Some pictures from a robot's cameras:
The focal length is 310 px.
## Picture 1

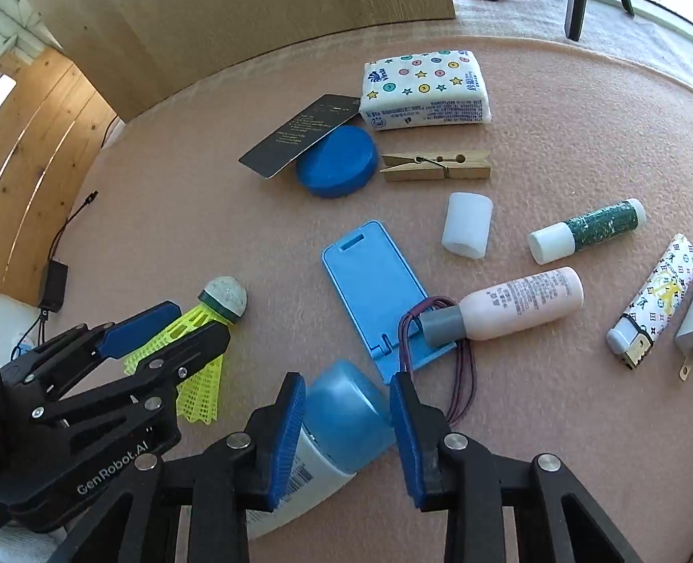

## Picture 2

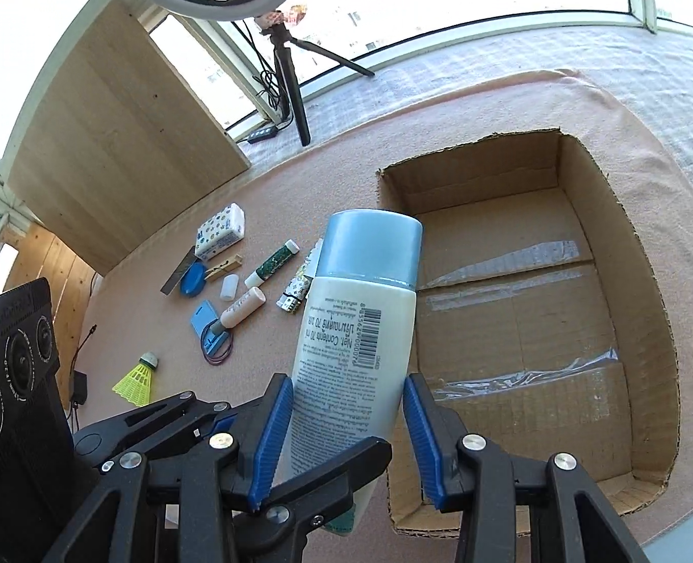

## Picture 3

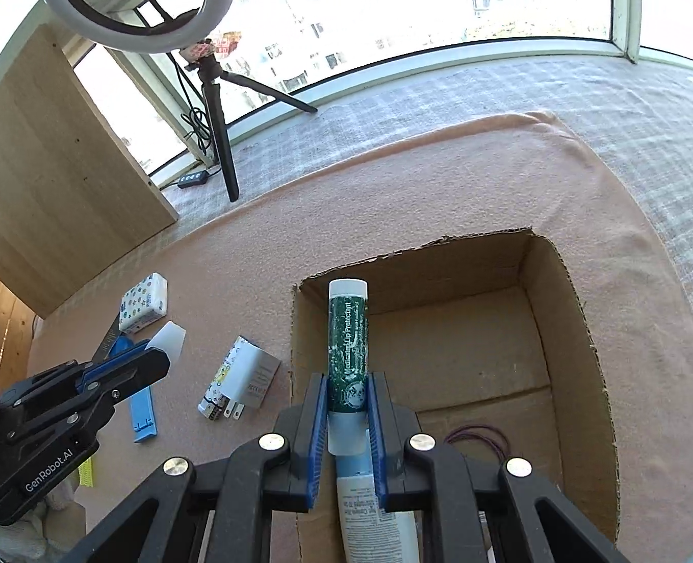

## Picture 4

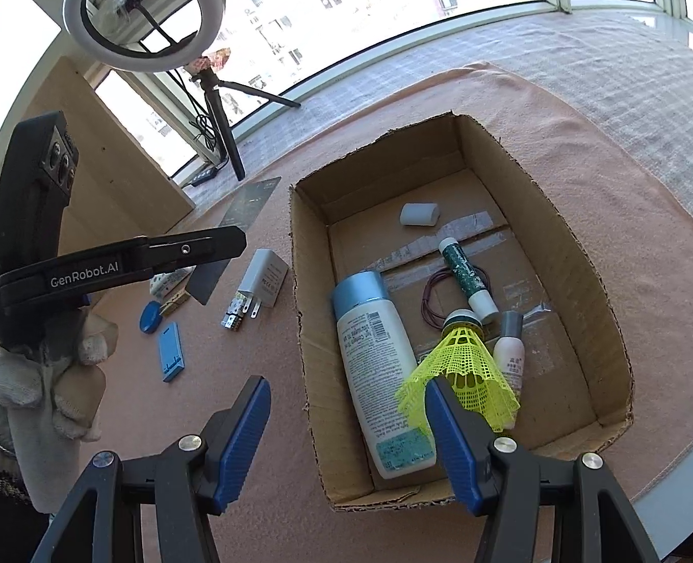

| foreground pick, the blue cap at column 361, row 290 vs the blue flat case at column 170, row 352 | the blue cap |
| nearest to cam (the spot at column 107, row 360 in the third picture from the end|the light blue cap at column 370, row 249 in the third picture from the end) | the light blue cap at column 370, row 249 in the third picture from the end |
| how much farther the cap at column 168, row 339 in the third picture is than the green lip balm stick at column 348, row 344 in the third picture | 1.6 inches |
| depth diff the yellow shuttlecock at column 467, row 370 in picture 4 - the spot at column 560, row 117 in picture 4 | -4.3 inches |
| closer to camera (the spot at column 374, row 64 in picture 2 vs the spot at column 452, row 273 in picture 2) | the spot at column 452, row 273 in picture 2 |
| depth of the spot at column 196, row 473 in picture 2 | 2.3 inches |
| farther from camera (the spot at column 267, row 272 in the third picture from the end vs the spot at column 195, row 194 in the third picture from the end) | the spot at column 195, row 194 in the third picture from the end |
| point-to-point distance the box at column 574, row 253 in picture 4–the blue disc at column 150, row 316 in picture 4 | 19.0 inches |
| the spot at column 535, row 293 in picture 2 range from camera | 8.1 inches |
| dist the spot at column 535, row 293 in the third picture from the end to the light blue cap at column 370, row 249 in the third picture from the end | 6.2 inches |
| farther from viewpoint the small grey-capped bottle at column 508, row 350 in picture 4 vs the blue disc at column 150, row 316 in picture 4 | the blue disc |
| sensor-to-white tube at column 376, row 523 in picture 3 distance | 5.7 inches |
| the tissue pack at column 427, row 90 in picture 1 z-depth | 5.9 inches |
